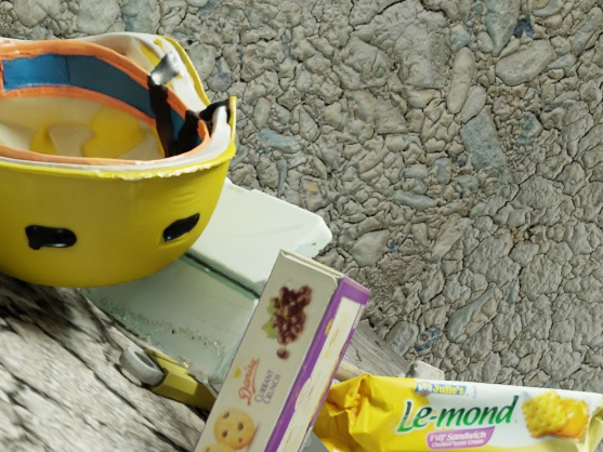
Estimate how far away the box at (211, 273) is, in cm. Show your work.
Edge pixels: (265, 193), (149, 343)
Actual span: about 13.6 cm
Span in pixels = sqrt((265 - 149)^2 + (343 - 193)^2) = 190 px
Focal length: about 990 px
Depth = focal length * actual span / span in pixels = 990 * 13.6 / 190 = 70.9 cm
